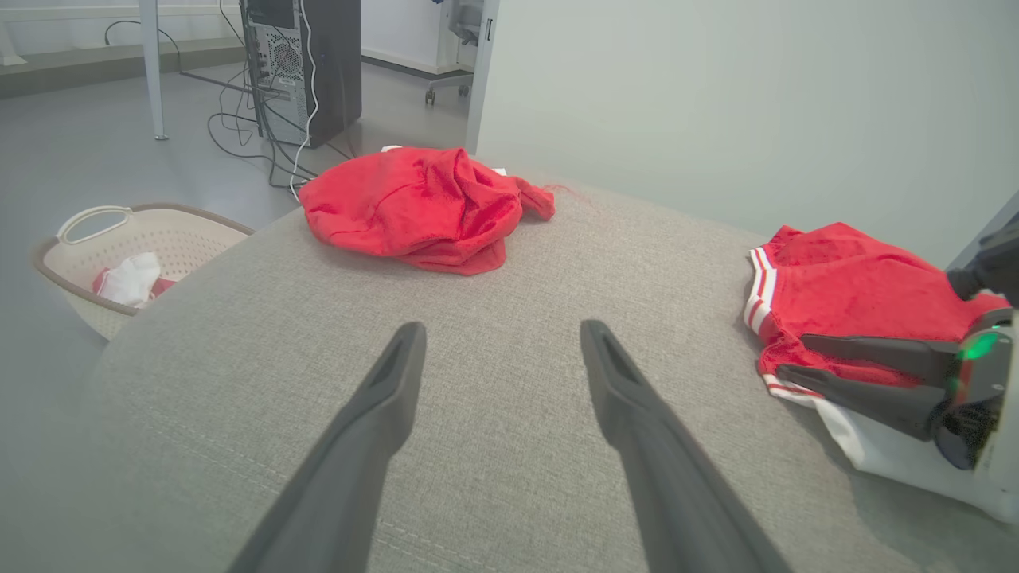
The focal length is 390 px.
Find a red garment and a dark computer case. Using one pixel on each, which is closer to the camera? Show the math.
Red garment: at (408, 204), depth ≈ 27.7 cm
Dark computer case: at (274, 68), depth ≈ 118.9 cm
Depths: 27.7 < 118.9
Closer to the camera: red garment
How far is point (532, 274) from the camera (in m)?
0.309
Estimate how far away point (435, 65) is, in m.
2.233
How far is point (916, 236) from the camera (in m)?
0.674
